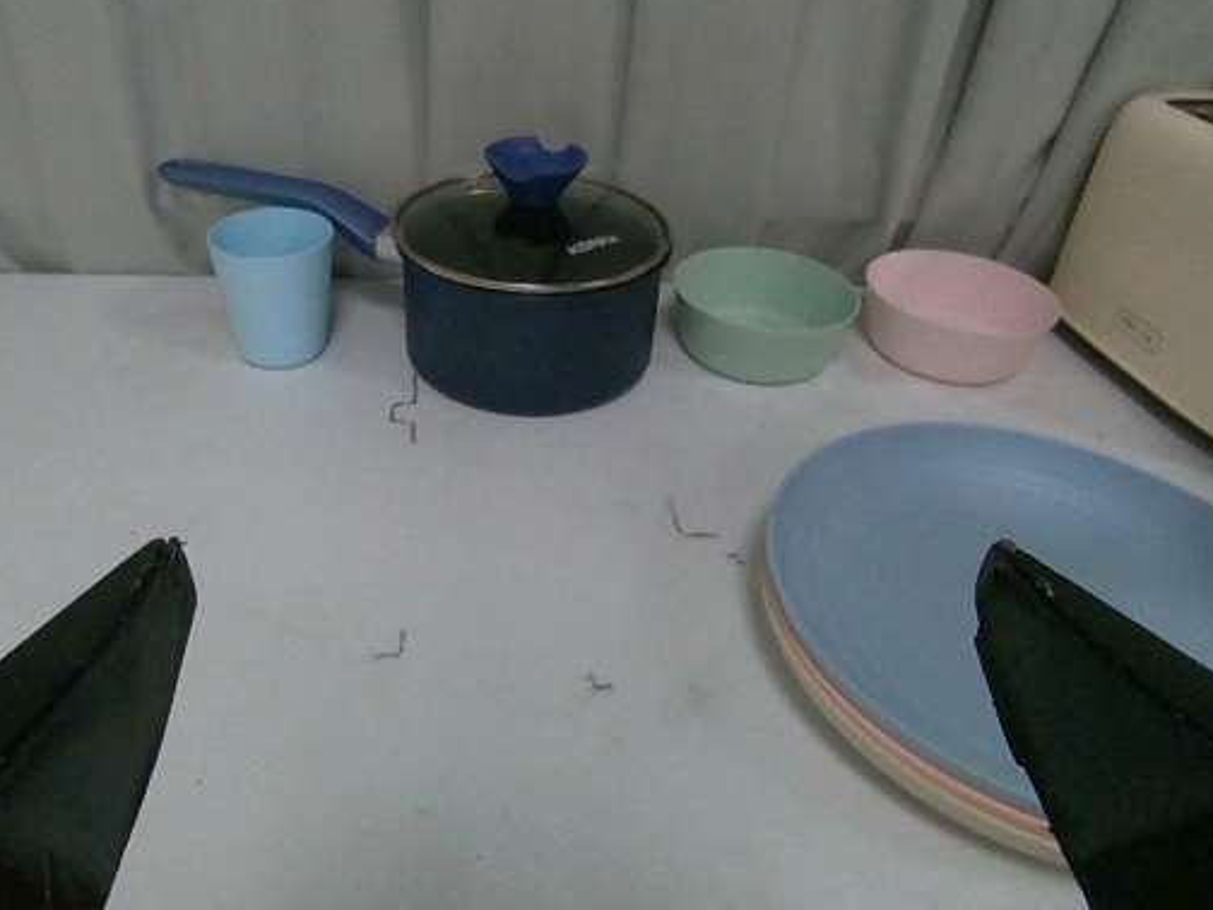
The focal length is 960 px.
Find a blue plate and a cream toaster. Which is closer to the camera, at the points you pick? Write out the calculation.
Blue plate: at (886, 523), depth ≈ 47.3 cm
Cream toaster: at (1146, 282), depth ≈ 58.6 cm
Comparison: 47.3 < 58.6
Answer: blue plate
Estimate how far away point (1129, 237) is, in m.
0.60
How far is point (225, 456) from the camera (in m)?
0.54
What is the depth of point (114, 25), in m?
0.58
